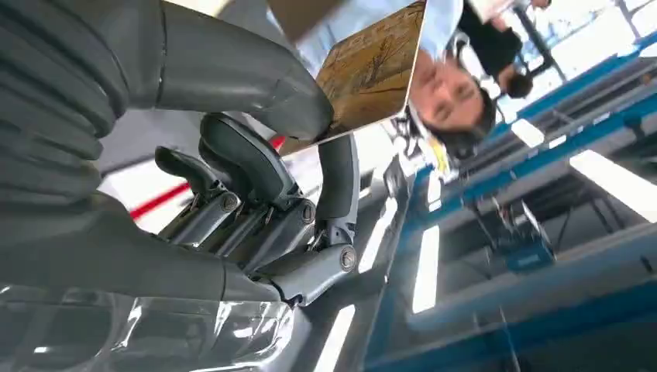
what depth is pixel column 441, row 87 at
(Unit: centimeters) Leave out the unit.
77.9
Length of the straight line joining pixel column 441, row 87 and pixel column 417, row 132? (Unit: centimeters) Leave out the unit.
118.2
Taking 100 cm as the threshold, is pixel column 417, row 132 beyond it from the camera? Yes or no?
yes
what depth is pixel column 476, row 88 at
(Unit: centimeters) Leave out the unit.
77.2
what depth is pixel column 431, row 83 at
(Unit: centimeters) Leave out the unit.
78.4
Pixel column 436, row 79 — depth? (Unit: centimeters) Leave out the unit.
78.0
